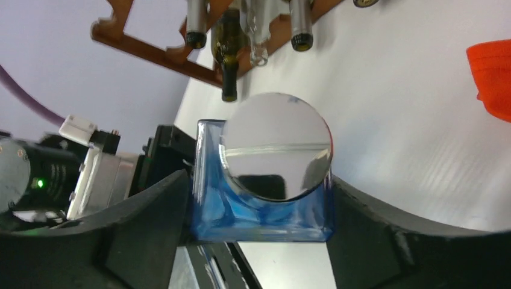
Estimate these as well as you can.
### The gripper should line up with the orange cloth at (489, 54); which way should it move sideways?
right

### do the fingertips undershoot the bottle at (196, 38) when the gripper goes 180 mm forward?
yes

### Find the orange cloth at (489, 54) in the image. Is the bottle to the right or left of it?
left

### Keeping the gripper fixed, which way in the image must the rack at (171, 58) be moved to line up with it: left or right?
right

